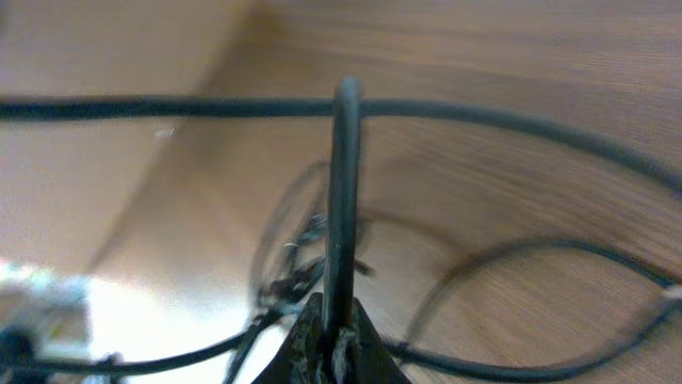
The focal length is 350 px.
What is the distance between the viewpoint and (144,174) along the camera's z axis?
2.730 feet

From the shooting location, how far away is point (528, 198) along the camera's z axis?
261mm

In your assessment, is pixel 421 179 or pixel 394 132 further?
pixel 394 132

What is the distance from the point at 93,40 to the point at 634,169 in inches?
33.94

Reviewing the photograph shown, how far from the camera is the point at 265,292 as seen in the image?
1.324 ft

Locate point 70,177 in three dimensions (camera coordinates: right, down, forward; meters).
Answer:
(-0.578, -0.028, 0.741)

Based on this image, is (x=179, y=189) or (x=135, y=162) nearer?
(x=179, y=189)

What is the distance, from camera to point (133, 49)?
2.366 ft

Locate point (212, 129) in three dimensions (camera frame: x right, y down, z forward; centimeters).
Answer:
(-25.9, -12.6, 71.3)

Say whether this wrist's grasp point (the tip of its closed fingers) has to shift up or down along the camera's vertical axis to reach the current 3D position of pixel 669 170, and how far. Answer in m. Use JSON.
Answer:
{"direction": "up", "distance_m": 0.048}

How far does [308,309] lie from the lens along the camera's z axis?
83 millimetres

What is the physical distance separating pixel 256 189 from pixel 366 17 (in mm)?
304

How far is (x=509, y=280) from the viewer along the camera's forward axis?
246 mm

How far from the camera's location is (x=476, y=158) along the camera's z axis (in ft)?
0.992

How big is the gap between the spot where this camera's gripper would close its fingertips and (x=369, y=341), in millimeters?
29

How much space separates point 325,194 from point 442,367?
21.9 centimetres

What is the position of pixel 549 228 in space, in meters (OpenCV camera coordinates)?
(0.149, 0.027, 0.243)

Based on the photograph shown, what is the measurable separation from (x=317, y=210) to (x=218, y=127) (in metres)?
0.391

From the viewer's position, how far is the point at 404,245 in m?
0.312

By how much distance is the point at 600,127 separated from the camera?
0.250 m

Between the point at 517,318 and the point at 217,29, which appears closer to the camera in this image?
the point at 517,318

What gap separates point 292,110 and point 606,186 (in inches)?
16.16

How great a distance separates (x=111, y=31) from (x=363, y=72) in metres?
0.561

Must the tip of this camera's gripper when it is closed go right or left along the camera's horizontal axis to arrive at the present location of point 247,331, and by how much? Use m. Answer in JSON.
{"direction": "left", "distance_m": 0.103}

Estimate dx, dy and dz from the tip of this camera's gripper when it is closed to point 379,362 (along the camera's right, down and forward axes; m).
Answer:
(0.008, -0.005, -0.034)

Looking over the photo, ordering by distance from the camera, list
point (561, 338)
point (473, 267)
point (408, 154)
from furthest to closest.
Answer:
point (408, 154)
point (473, 267)
point (561, 338)

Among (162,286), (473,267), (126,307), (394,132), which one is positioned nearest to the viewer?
(473,267)
